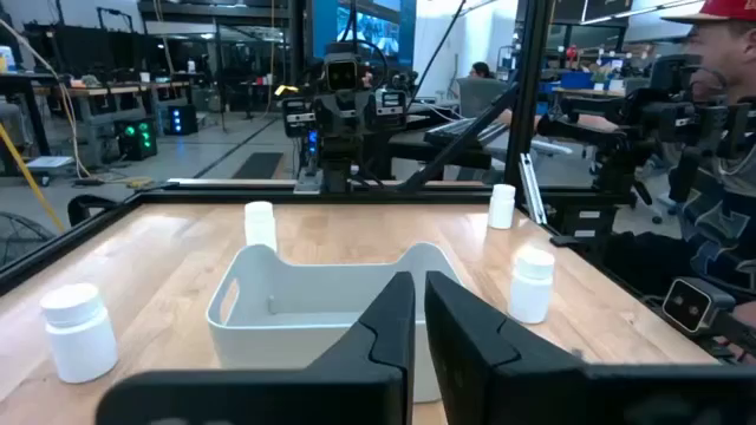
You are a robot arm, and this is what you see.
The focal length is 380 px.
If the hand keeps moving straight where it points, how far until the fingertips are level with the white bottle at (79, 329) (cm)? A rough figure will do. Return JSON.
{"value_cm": 15}

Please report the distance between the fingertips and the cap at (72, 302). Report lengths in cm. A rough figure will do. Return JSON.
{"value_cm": 31}

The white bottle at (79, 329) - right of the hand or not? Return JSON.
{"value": false}

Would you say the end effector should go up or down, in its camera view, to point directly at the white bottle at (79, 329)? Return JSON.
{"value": "down"}

